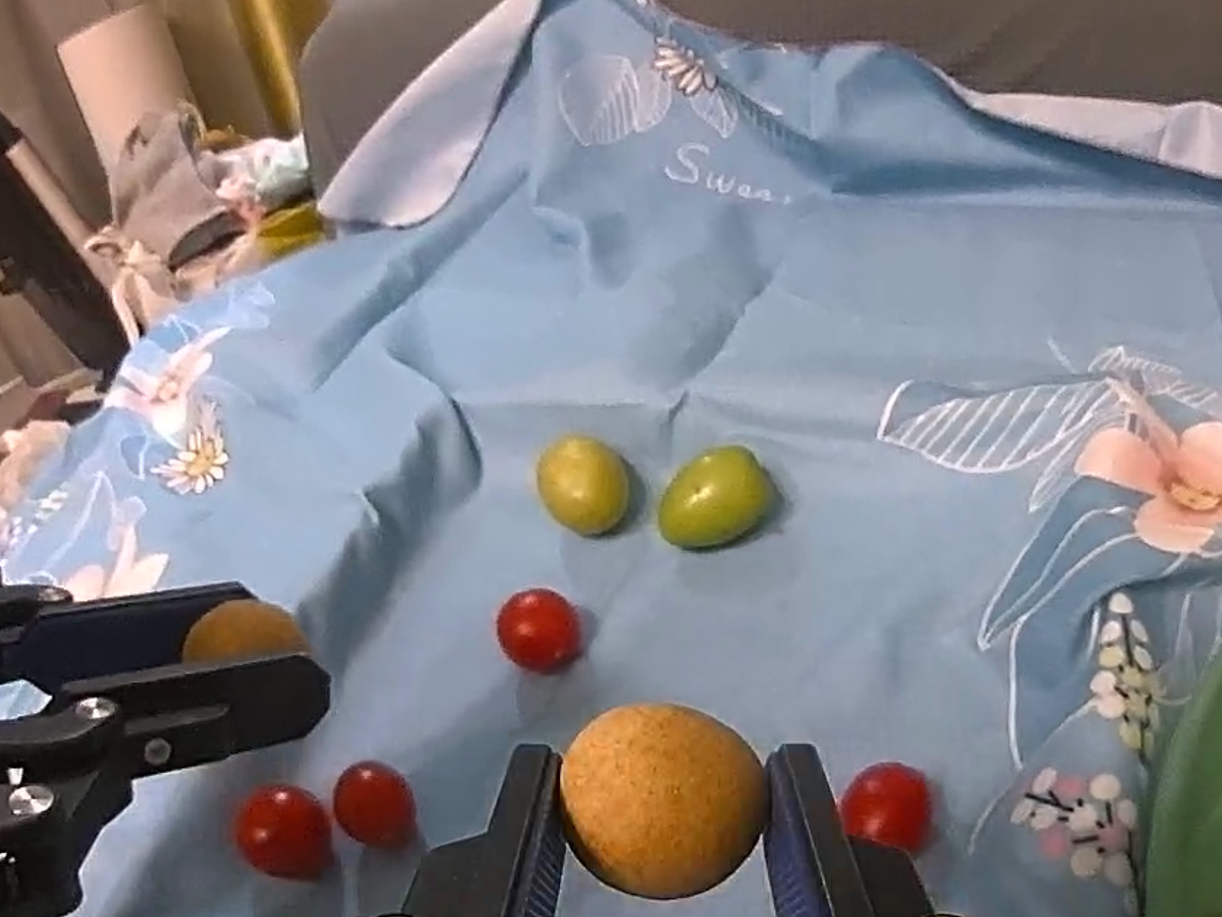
Tap the red tomato located at column 285, row 826 on its left side, camera view. Does the red tomato located at column 285, row 826 end up closer or farther, relative to the green fruit located at column 722, row 491?
Answer: closer
If a bug swapped left and right in a detector, which object would it wrongly call the left one, the red tomato located at column 285, row 826 or the green fruit located at column 722, row 491?
Answer: the green fruit
If rows were numbered upward starting from the bottom edge, which of the red tomato located at column 285, row 826 or the green fruit located at column 722, row 491 would be in a higher-numbered row?
Answer: the green fruit
